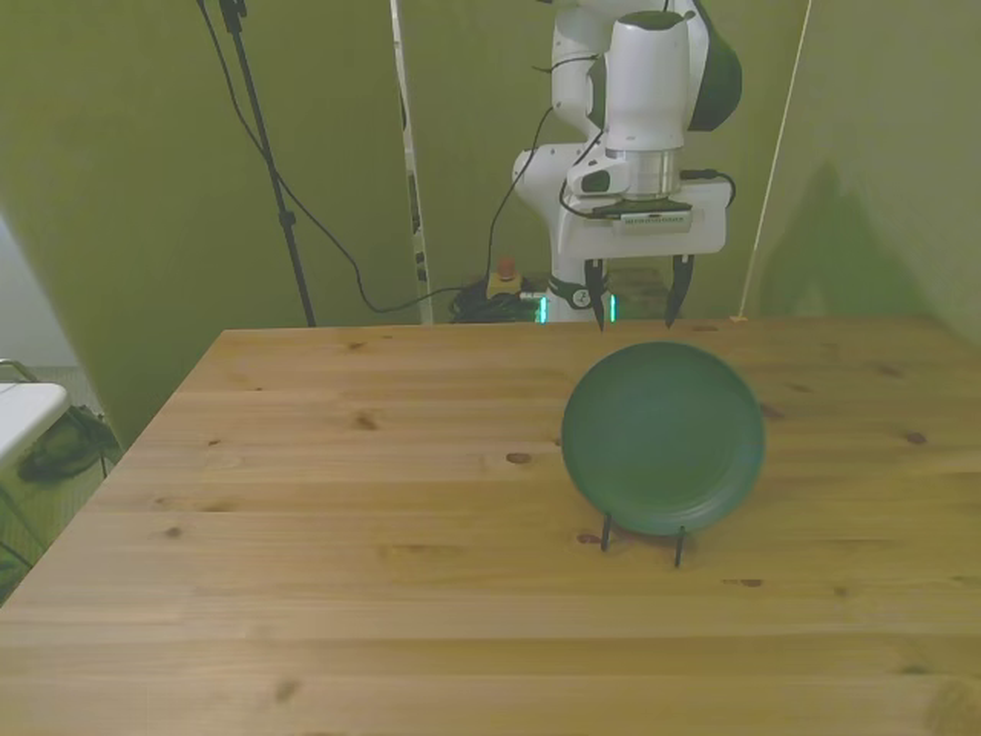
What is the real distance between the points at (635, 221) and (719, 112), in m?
0.160
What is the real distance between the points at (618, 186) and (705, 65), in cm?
17.7
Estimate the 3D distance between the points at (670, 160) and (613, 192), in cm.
6.7
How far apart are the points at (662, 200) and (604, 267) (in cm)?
10.2
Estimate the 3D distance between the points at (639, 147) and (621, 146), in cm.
2.1
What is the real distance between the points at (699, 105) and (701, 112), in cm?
1.0
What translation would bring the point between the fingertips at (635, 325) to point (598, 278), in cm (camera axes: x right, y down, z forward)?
-5.5, -5.6, -4.0
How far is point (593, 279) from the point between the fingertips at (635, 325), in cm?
9.0
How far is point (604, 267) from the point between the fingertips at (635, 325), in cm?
9.6
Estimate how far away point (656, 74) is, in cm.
59.9
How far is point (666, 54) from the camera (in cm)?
59.3
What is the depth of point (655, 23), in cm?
59.1
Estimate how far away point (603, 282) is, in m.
0.737
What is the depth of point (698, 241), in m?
0.702
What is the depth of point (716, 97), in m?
0.684
